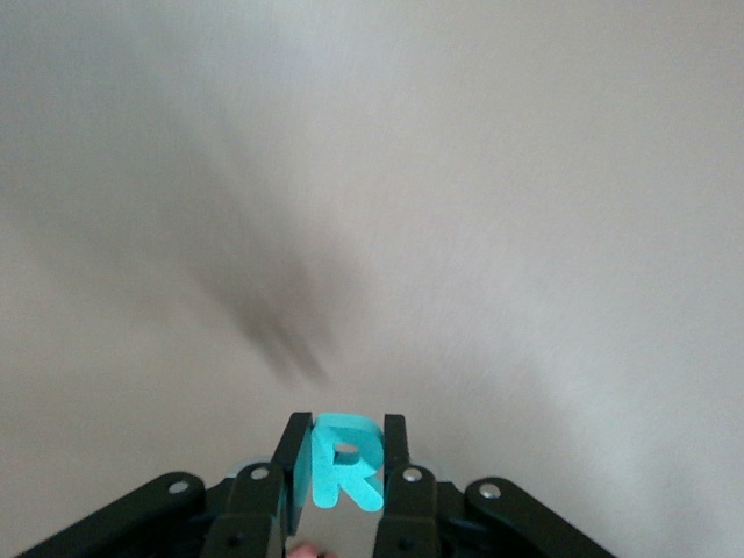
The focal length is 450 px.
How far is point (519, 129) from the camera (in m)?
0.21
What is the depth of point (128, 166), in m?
0.20
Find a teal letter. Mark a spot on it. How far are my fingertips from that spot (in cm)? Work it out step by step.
Where the fingertips would meet: pixel (347, 454), depth ≈ 16.4 cm
Teal letter: pixel (347, 470), depth ≈ 15.5 cm
Forward = object depth − fingertip depth = 15.5 − 16.4 = -0.9 cm
Right of the fingertips ≈ 0.0 cm
Down from the fingertips ≈ 0.2 cm
Total distance = √(forward² + right² + down²) = √((-0.9)² + 0.0² + 0.2²) = 0.9 cm
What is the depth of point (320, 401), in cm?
23.2
